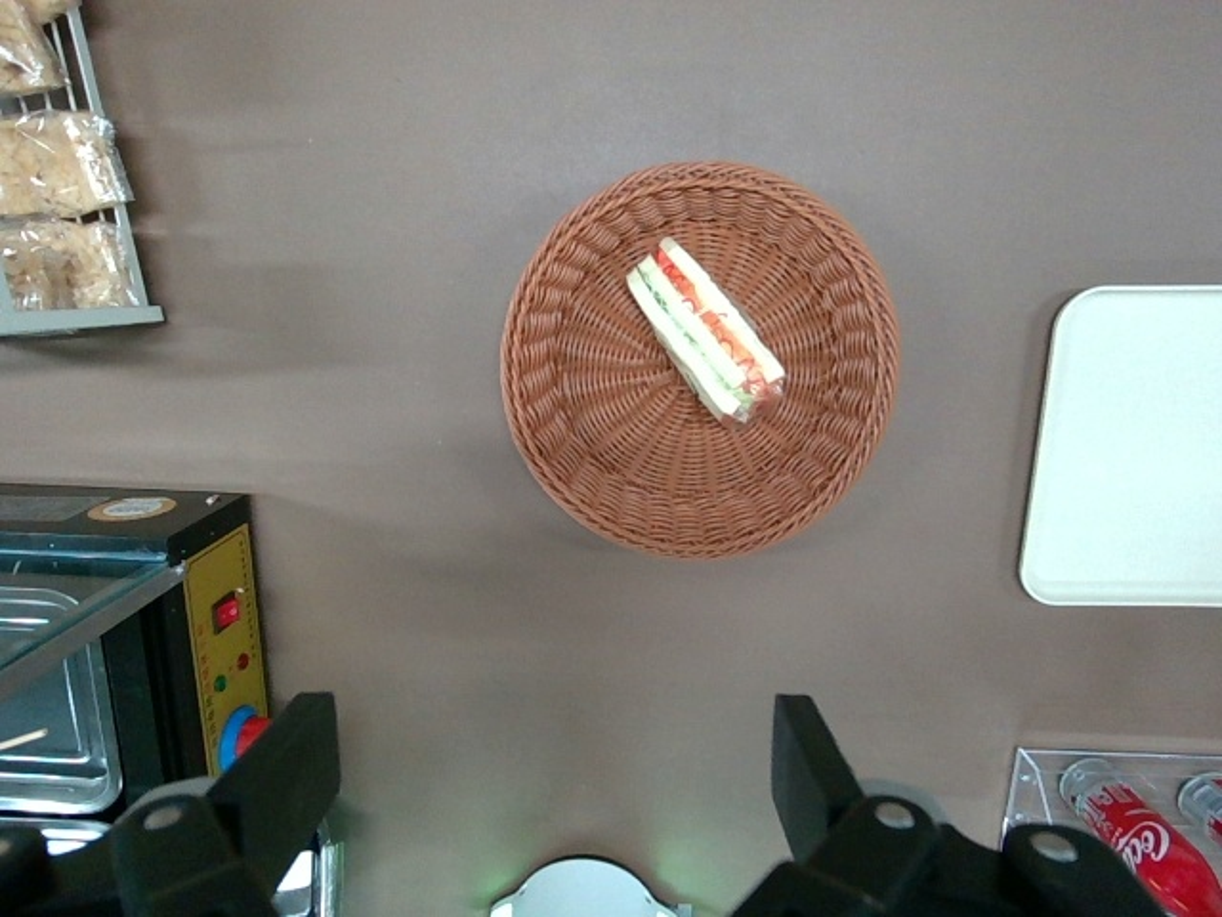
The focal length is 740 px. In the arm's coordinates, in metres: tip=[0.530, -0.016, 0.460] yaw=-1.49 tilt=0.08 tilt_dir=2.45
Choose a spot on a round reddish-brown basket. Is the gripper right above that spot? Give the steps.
Round reddish-brown basket: pixel (575, 421)
Where the gripper would land: (628, 410)
Error right in the picture ≈ -0.043 m
Error up in the picture ≈ -0.009 m
Picture right, in the arm's axes = (cos(yaw), sin(yaw)) = (cos(-1.49), sin(-1.49)) = (0.081, -0.997)
Picture up, in the arm's axes = (-sin(yaw), cos(yaw)) = (0.997, 0.081)
Move = error right × picture right + error up × picture up = -0.043 × (0.081, -0.997) + (-0.009) × (0.997, 0.081) = (-0.012, 0.042) m
New position = tip + move = (0.530, -0.016) + (-0.012, 0.042) = (0.518, 0.026) m
Length of the move = √((-0.012)² + 0.042²) = 0.044 m
Lined up (within 0.02 m)? 0.044 ≥ 0.02, so no
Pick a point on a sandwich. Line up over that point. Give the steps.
Sandwich: pixel (705, 329)
Where the gripper would land: (628, 410)
Error right in the picture ≈ 0.055 m
Error up in the picture ≈ 0.068 m
Picture right, in the arm's axes = (cos(yaw), sin(yaw)) = (cos(-1.49), sin(-1.49)) = (0.081, -0.997)
Picture up, in the arm's axes = (-sin(yaw), cos(yaw)) = (0.997, 0.081)
Move = error right × picture right + error up × picture up = 0.055 × (0.081, -0.997) + 0.068 × (0.997, 0.081) = (0.072, -0.049) m
New position = tip + move = (0.530, -0.016) + (0.072, -0.049) = (0.602, -0.065) m
Length of the move = √(0.072² + (-0.049)²) = 0.087 m
Lined up to begin with (within 0.02 m)? 0.087 ≥ 0.02, so no
